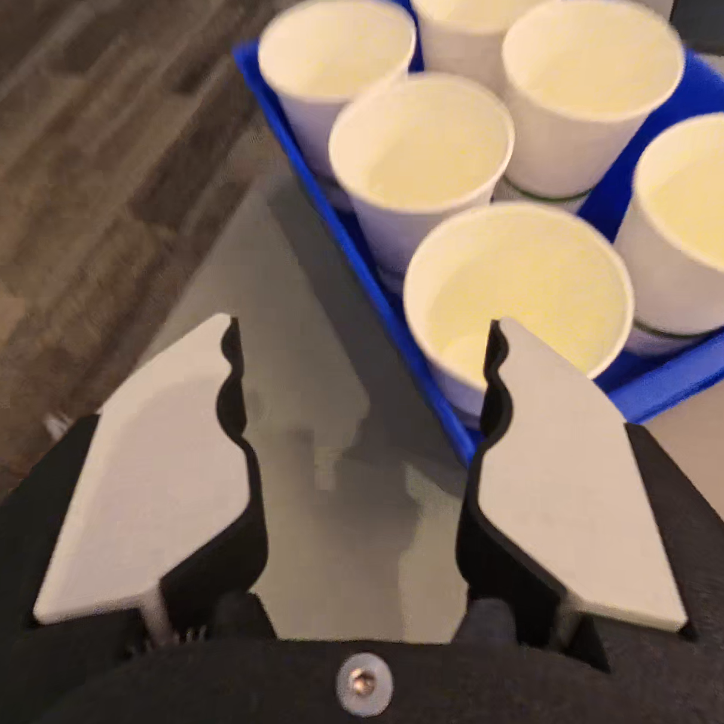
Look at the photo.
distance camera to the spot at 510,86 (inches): 9.2
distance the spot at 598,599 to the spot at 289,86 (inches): 11.8
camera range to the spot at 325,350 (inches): 12.4
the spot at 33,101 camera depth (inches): 65.1
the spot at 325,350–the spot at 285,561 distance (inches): 5.0
